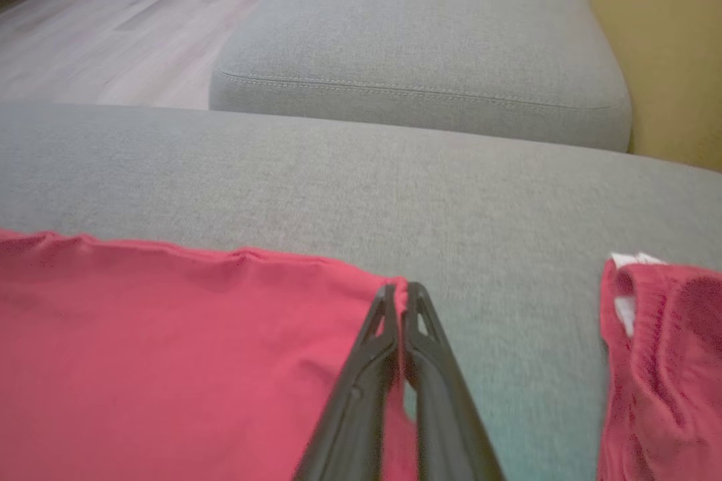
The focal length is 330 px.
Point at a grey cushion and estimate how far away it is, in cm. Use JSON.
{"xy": [498, 67], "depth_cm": 37.4}
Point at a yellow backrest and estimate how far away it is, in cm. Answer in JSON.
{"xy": [720, 57], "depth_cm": 30.0}
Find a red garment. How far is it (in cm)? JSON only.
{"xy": [159, 349], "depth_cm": 14.2}
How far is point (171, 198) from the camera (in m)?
0.203
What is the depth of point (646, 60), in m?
0.405
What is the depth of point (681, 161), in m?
0.359
